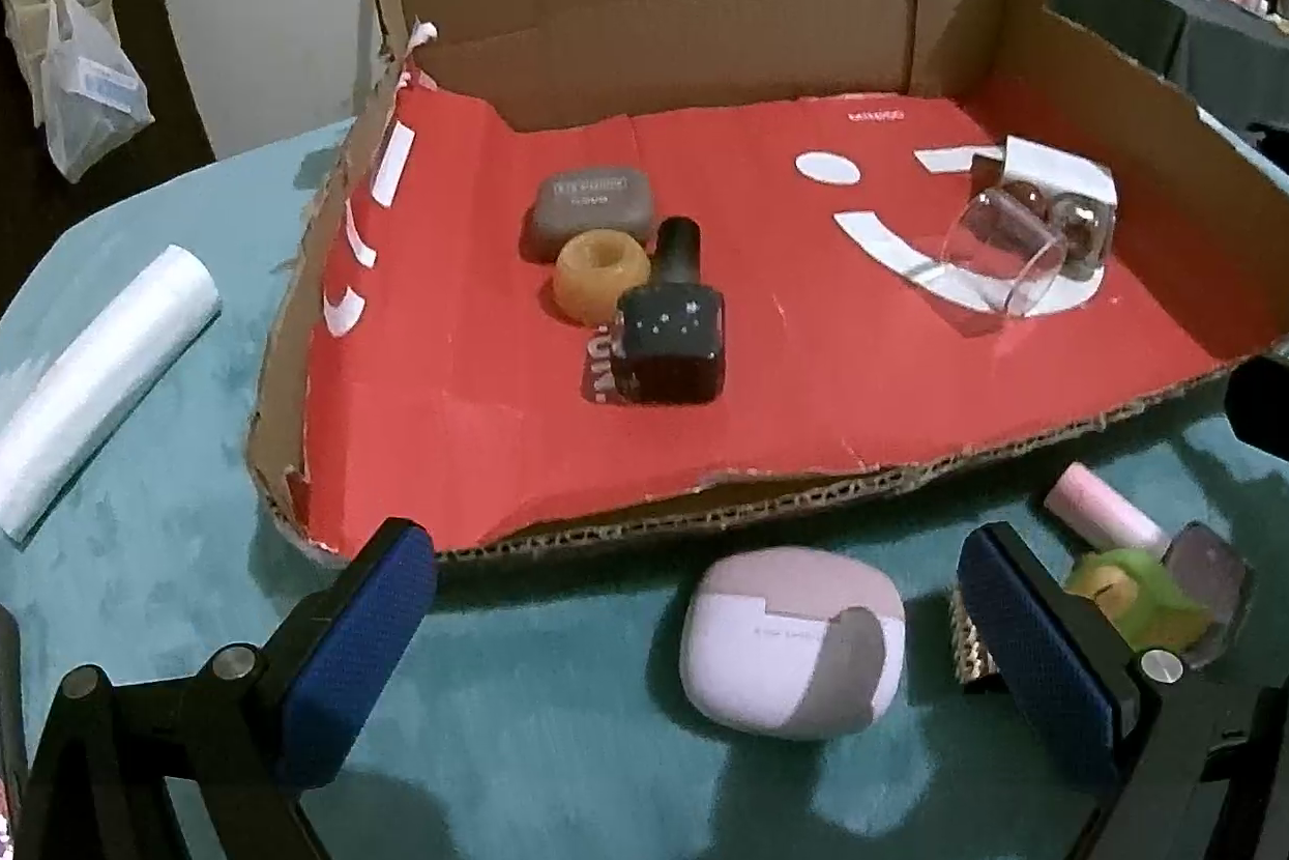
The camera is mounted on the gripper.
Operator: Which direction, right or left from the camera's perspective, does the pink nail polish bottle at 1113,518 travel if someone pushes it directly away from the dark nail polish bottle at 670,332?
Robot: right
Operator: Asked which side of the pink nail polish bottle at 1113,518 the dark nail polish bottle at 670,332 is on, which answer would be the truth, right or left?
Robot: left
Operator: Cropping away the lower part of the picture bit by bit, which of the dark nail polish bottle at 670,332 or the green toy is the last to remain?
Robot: the dark nail polish bottle
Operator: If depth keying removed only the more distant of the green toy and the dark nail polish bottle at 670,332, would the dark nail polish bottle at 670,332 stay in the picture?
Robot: no
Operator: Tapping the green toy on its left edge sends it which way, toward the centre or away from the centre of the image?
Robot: away from the centre
